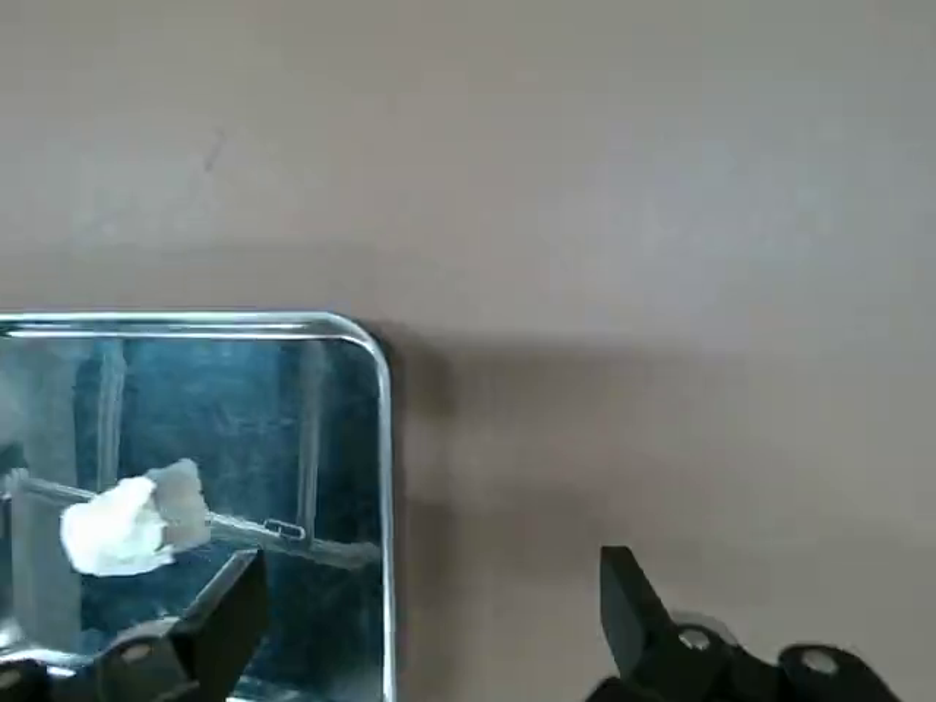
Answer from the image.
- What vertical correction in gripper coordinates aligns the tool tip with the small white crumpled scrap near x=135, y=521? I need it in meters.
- Down by 0.035 meters.
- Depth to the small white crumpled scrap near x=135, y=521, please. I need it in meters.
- 0.259 meters.
